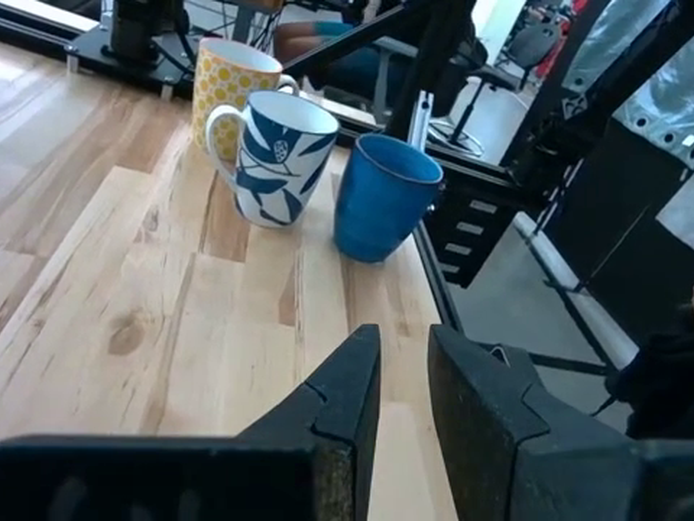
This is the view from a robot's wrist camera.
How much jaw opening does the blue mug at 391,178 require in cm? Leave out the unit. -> 8.0
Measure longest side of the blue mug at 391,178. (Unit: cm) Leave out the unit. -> 12.3
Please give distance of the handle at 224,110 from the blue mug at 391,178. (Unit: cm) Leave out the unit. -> 15.0
